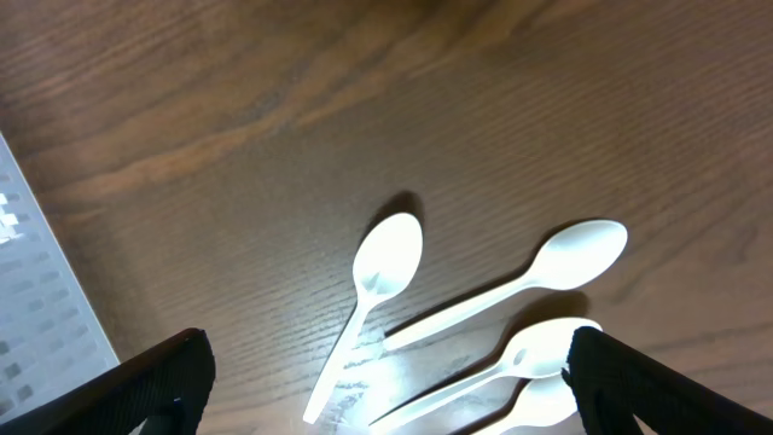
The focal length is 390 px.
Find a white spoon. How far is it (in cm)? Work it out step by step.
Pixel: (581, 251)
Endpoints: (388, 349), (626, 230)
Size in the image = √((626 - 388)² + (349 - 230)²) = 266 px
Real size ≈ 16.9 cm
Depth = focal length × real size / size in the image = 390 × 16.9 / 266 = 24.8 cm
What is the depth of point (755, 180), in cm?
23.2
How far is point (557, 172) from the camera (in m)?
0.24
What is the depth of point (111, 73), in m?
0.24
